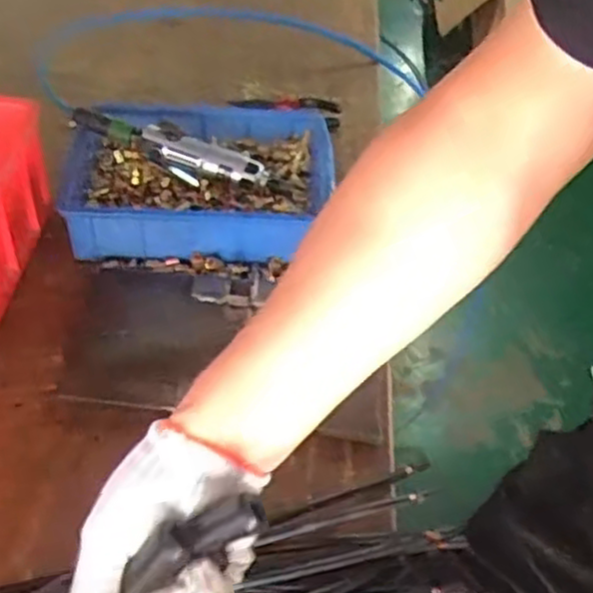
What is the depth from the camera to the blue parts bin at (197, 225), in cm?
85.3
